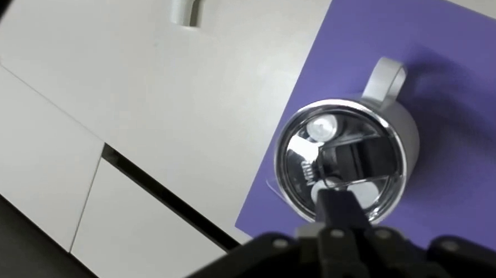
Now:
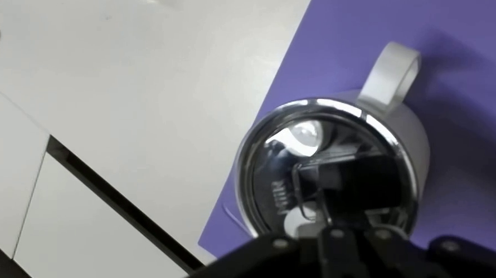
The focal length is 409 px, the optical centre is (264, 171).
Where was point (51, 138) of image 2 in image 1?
[106, 145]
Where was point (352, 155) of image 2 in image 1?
[359, 138]
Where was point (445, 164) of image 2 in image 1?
[433, 148]
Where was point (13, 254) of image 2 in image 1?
[70, 248]
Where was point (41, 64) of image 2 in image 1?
[97, 84]
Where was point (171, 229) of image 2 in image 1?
[211, 216]
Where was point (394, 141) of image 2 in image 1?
[389, 126]
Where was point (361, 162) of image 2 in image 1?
[366, 142]
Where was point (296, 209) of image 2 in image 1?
[320, 181]
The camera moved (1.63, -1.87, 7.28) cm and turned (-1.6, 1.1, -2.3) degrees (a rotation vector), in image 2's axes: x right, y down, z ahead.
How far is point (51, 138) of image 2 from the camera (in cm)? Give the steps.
In image 1: (106, 145)
Lens distortion: small
Corrected for the turn = (106, 145) rotated by (1.6, -1.1, 2.3) degrees = (98, 127)
Parallax in x = 98 − 51 = 47 px
Pixels from centre = 98 − 264 = -166 px
Depth = (focal length × move right − pixels from centre × move ahead) ÷ parallax = (409 × 1.63 − (-166) × 7.28) ÷ 47 = (666.67 − (-1208.48)) ÷ 47 = 1875.15 ÷ 47 = 39.9 cm
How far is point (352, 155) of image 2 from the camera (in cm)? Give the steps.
In image 1: (359, 138)
Lens distortion: small
Corrected for the turn = (359, 138) rotated by (1.6, -1.1, 2.3) degrees = (352, 130)
Parallax in y = 130 − 155 = -25 px
Pixels from centre = 130 − 171 = -41 px
Depth = (focal length × move down − pixels from centre × move ahead) ÷ parallax = (409 × (-1.87) − (-41) × 7.28) ÷ (-25) = (-764.83 − (-298.48)) ÷ (-25) = -466.35 ÷ (-25) = 18.7 cm
